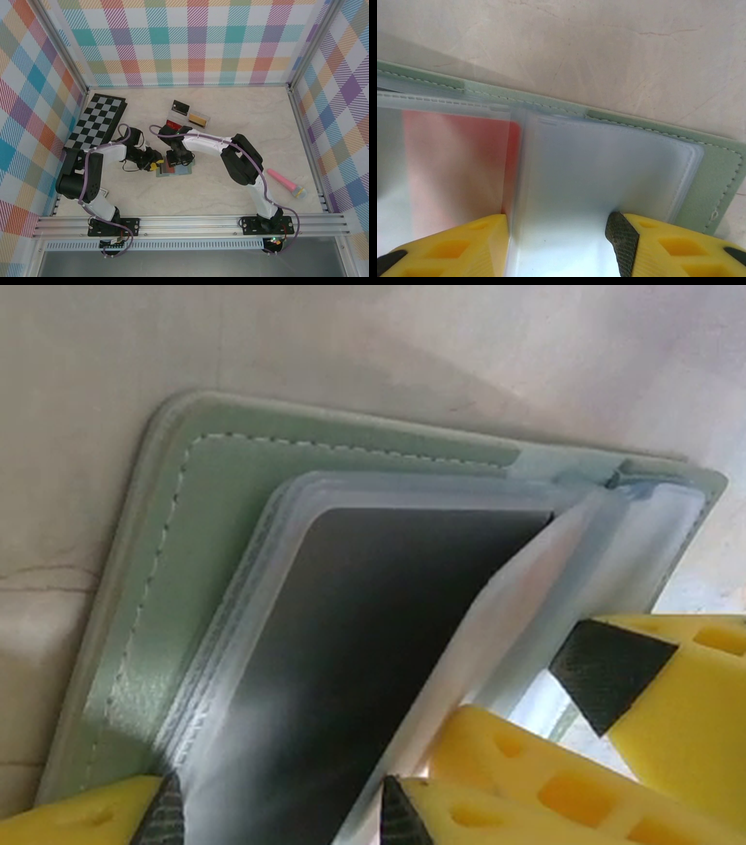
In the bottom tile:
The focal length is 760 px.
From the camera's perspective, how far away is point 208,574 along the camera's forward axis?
3.13 inches

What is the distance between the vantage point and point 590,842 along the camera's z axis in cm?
7.4

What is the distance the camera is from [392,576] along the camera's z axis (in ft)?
0.333

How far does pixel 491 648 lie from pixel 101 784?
0.071 m

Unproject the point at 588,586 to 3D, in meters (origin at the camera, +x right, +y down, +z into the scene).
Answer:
(0.042, 0.004, 0.157)

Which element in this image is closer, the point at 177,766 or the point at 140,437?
the point at 140,437

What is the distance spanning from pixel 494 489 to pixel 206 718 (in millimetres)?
51

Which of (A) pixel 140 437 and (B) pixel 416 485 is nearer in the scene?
(A) pixel 140 437

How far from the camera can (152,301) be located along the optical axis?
0.191 feet

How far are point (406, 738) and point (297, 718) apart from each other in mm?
26

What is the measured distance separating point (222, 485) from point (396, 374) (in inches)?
1.00

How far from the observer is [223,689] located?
0.291 ft

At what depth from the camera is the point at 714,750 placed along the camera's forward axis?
6.44 inches

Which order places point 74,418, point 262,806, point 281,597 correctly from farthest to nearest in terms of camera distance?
point 262,806 > point 281,597 > point 74,418

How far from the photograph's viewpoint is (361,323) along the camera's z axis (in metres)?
0.077

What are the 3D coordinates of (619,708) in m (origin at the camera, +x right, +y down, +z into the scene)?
(0.052, 0.031, 0.173)

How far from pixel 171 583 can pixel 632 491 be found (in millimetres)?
98

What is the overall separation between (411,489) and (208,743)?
40 millimetres

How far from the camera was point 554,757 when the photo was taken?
0.125m

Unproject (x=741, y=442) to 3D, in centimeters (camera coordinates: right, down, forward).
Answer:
(9.1, -3.1, 20.0)

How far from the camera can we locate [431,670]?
5.15 inches

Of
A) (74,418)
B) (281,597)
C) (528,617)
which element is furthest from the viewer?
(528,617)

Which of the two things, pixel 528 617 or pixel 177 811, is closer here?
pixel 177 811
